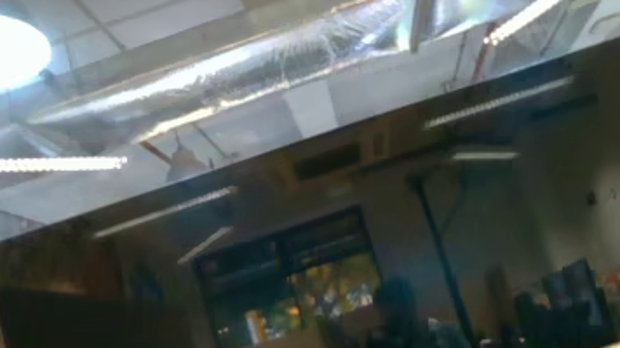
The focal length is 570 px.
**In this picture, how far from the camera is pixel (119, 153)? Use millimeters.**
967 millimeters

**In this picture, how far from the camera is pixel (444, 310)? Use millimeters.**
796 millimeters

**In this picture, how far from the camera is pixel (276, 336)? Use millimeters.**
823 millimeters

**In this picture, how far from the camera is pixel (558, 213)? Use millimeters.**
805 millimeters

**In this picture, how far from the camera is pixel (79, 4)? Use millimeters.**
1080 millimeters

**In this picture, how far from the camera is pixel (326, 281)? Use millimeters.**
832 millimeters

